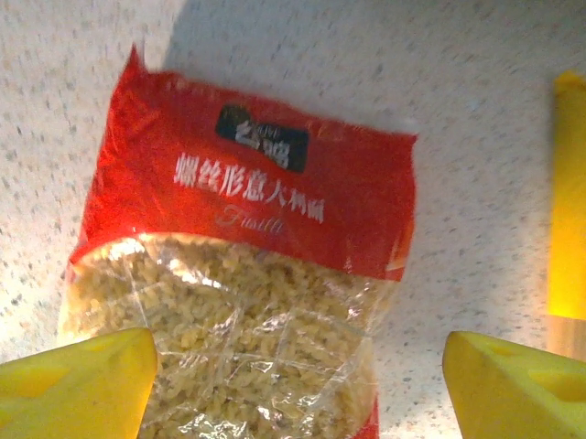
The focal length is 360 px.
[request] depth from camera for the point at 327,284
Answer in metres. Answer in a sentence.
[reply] In camera coordinates, the point at 327,284 has a depth of 0.17 metres.
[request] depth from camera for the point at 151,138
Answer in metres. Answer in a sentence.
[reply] In camera coordinates, the point at 151,138 has a depth of 0.16 metres.
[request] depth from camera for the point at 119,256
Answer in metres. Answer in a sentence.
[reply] In camera coordinates, the point at 119,256 has a depth of 0.16 metres.
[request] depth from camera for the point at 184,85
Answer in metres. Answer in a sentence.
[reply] In camera coordinates, the point at 184,85 has a depth of 0.18 metres.
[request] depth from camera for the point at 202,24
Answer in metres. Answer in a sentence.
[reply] In camera coordinates, the point at 202,24 has a depth of 0.21 metres.
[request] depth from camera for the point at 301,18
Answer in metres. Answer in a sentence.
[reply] In camera coordinates, the point at 301,18 has a depth of 0.22 metres.
